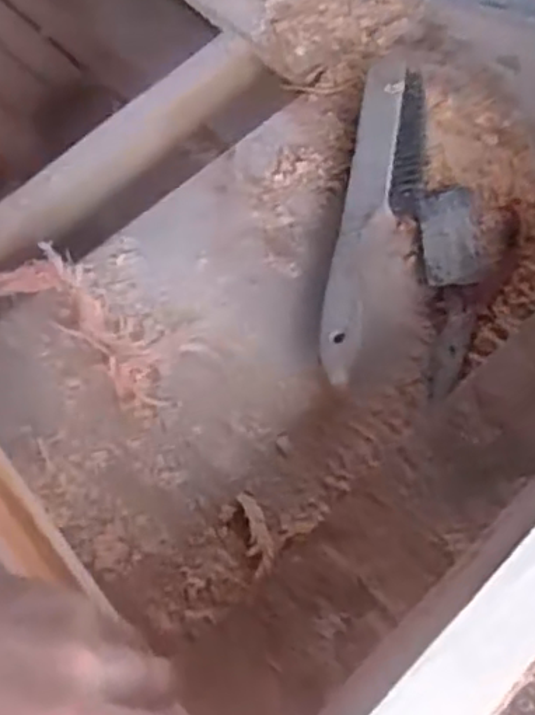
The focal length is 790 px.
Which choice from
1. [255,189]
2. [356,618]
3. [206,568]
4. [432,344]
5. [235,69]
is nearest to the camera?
[356,618]

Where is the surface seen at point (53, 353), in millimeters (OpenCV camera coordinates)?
(-134, -2, 496)

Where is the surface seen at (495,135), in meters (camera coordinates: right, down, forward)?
(0.159, -0.156, 0.542)

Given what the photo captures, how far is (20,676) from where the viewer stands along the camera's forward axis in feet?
0.859

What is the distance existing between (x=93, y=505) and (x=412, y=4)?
0.448 m

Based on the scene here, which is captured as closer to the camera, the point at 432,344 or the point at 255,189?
the point at 432,344

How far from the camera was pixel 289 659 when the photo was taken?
385 millimetres

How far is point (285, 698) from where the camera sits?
37.5cm

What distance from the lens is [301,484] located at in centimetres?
44.9

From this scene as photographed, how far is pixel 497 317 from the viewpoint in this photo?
0.474m

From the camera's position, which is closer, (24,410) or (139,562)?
(139,562)

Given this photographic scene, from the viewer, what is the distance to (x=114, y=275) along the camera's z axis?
0.519m

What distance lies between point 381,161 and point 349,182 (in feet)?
0.083

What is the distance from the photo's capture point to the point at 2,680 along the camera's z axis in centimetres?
26.0

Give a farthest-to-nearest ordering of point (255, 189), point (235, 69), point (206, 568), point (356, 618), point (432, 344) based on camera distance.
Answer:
point (235, 69) > point (255, 189) > point (432, 344) > point (206, 568) > point (356, 618)

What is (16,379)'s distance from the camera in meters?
0.492

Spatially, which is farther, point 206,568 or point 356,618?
point 206,568

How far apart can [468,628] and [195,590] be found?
0.179 m

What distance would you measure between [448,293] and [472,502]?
0.452ft

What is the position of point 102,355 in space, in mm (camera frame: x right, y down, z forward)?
(-102, -1, 490)

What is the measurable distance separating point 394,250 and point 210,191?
136 mm

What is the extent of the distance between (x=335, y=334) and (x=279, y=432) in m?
0.066

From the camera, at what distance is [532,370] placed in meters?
0.433
